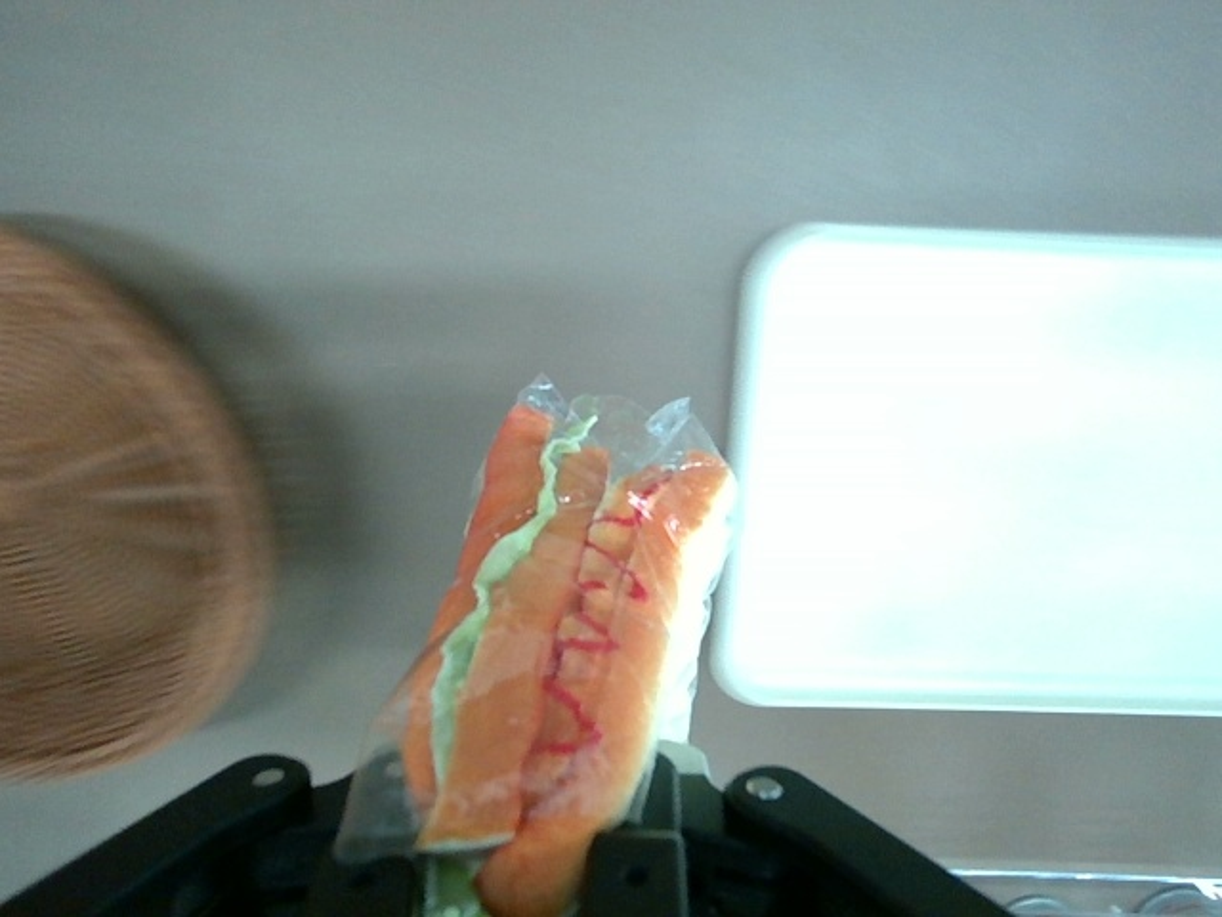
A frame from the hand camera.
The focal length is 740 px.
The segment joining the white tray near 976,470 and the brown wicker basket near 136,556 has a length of 448 millimeters.
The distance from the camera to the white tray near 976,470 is 391 millimeters.
